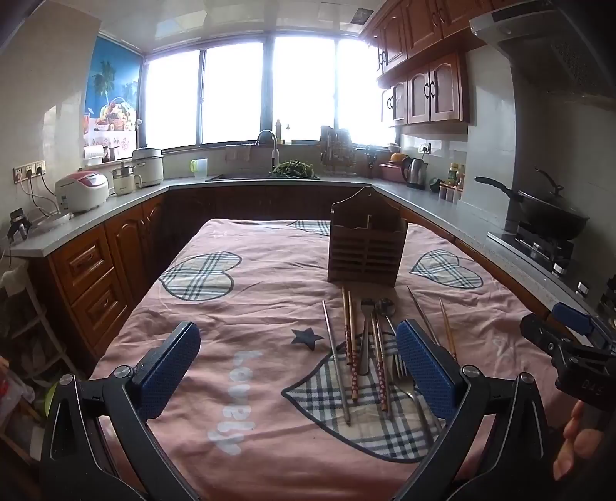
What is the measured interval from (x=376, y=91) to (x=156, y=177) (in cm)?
208.0

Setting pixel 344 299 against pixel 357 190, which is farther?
pixel 357 190

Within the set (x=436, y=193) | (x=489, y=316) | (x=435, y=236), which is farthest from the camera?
(x=436, y=193)

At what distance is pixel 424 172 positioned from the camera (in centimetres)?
149.3

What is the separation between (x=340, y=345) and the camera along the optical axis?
31.0 cm

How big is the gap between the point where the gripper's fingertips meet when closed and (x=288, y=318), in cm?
23.6

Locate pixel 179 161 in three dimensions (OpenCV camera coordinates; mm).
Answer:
(-1098, -858, 1928)

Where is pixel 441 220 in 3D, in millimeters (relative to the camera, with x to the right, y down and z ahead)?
(538, -120, 761)

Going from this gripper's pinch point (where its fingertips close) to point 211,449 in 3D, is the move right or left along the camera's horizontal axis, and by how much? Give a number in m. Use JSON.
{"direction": "left", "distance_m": 0.080}

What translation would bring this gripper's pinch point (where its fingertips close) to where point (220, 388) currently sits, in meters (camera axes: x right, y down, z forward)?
(-0.088, 0.122, 0.104)

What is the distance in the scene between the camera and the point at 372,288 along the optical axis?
0.444m

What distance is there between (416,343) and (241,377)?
0.761ft

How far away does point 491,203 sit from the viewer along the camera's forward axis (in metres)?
0.779

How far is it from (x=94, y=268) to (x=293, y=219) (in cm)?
124.4

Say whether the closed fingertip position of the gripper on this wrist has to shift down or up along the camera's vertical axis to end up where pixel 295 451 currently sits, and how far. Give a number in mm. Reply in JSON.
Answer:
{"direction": "down", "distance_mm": 151}

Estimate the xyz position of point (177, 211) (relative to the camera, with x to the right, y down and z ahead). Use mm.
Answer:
(-850, -298, 1537)

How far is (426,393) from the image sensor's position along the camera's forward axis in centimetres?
7.0

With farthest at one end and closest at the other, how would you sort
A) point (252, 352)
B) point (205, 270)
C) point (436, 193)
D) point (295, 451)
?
1. point (436, 193)
2. point (205, 270)
3. point (252, 352)
4. point (295, 451)

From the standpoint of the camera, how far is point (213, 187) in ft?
4.885

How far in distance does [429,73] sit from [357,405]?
64.61 inches

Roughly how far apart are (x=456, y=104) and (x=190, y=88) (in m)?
2.289

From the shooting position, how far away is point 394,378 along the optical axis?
251 mm

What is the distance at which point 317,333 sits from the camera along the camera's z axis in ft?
1.083

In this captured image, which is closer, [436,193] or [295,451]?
[295,451]

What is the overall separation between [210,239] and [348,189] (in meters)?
1.133

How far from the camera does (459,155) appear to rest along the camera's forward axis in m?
1.212

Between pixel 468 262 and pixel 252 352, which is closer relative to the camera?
pixel 252 352
